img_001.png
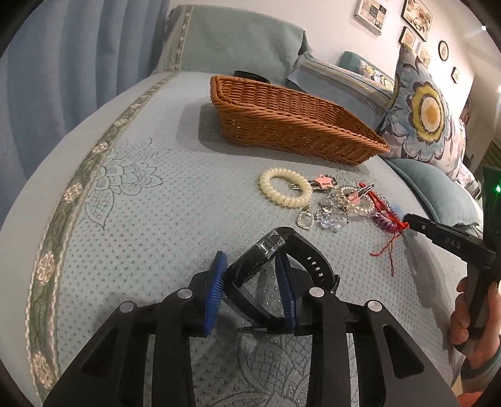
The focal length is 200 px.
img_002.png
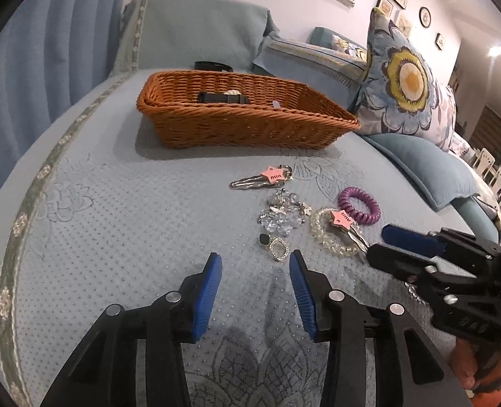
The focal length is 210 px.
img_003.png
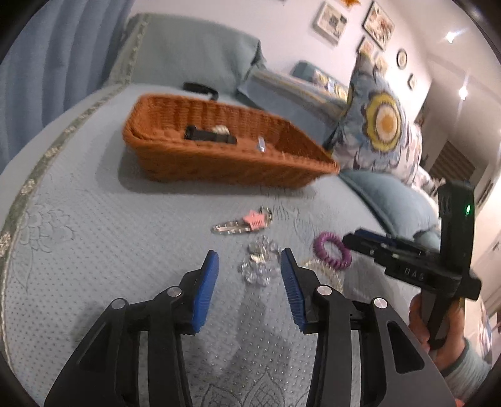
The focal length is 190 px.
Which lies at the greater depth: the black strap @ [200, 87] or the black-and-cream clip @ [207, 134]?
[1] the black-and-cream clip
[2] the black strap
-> [2] the black strap
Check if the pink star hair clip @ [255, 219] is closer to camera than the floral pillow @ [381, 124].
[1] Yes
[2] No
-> [1] Yes
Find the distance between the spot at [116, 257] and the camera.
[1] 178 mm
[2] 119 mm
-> [2] 119 mm
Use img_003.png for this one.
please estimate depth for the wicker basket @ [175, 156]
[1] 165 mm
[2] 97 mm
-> [1] 165 mm
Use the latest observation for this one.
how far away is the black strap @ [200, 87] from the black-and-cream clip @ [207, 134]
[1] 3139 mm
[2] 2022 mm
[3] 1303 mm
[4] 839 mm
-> [4] 839 mm
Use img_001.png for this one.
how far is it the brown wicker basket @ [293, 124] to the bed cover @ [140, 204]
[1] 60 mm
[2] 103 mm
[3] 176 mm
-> [3] 176 mm
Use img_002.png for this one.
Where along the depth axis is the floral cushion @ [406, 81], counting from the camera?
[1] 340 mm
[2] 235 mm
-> [1] 340 mm
